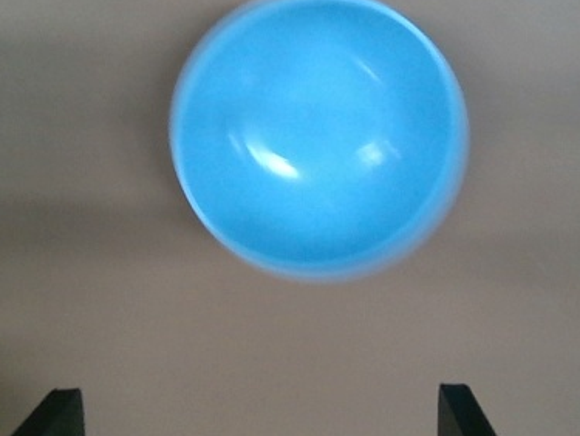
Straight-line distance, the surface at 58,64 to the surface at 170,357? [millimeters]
Around 183 mm

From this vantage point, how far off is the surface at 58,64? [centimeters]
Around 30.9 cm

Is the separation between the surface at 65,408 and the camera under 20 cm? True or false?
True

